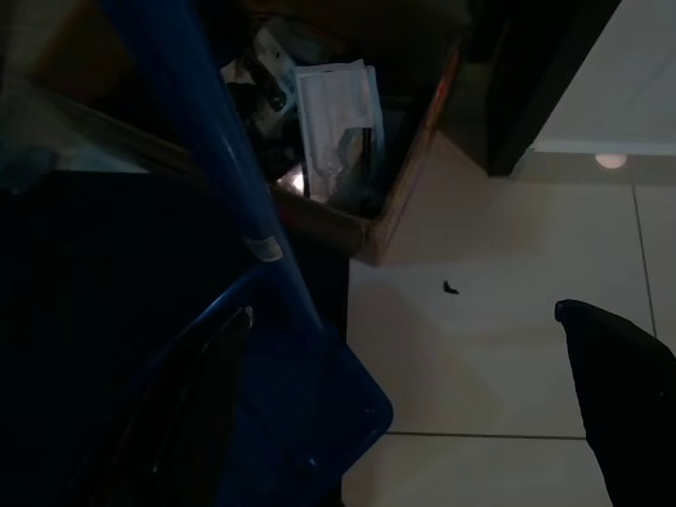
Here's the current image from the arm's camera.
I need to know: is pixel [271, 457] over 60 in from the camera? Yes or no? no
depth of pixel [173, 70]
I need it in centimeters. 12.1 cm
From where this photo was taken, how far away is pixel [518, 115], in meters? 0.603 m
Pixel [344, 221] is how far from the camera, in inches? 21.9 in
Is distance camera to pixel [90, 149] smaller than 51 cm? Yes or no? no
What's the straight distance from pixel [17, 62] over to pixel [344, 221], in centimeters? 63.2 cm
